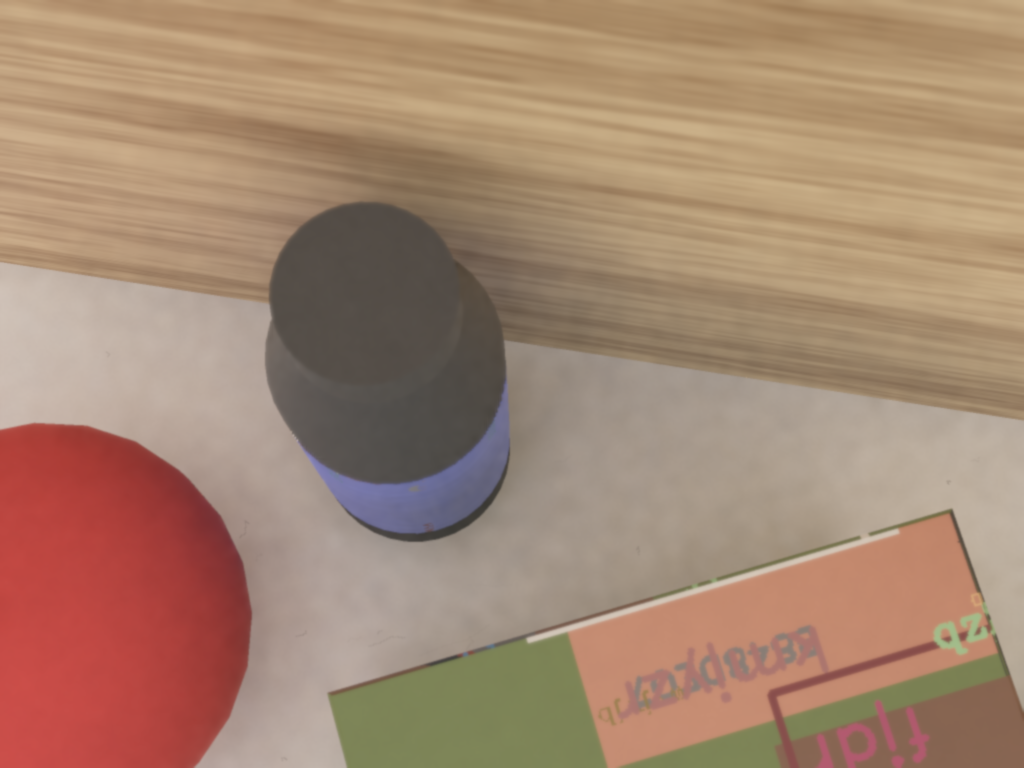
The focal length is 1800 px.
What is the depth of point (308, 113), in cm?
29.1
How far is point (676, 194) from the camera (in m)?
0.30
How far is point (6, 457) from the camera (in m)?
0.35
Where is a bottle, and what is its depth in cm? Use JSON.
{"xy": [389, 370], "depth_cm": 28.0}
